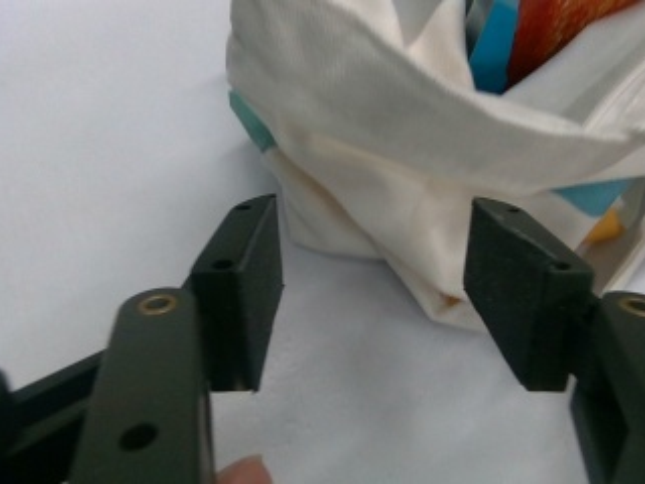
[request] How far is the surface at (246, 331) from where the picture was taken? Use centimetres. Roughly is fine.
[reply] 8
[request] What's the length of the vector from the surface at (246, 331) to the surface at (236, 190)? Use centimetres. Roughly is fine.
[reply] 12
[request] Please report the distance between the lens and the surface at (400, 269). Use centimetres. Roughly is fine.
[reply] 16
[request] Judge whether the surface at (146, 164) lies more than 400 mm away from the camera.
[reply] nope
